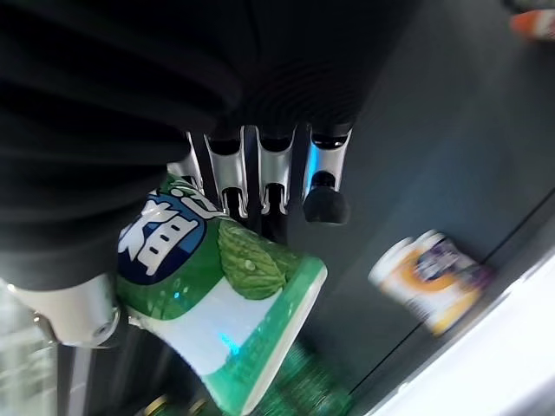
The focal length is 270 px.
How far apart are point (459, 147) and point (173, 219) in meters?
0.367

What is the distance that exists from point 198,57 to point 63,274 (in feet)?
0.187

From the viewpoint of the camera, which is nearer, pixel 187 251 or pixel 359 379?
pixel 187 251

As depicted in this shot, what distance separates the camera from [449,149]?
1.105 ft

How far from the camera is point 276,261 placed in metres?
0.085

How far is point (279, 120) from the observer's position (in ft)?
0.258

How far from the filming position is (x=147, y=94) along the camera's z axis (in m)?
0.054

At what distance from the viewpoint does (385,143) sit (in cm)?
37.5

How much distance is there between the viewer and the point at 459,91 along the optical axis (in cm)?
31.7

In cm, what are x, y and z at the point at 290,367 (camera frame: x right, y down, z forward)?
(4.3, 23.9, 44.8)

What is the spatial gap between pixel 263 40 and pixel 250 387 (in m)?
0.083

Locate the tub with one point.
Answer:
(229, 317)

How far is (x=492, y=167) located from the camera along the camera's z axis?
12.54 inches

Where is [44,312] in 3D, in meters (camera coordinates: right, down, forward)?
(-0.057, 0.024, 0.072)

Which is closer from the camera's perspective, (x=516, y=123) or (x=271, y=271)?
(x=271, y=271)

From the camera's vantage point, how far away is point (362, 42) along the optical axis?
2.06 inches

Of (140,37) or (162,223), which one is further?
(162,223)
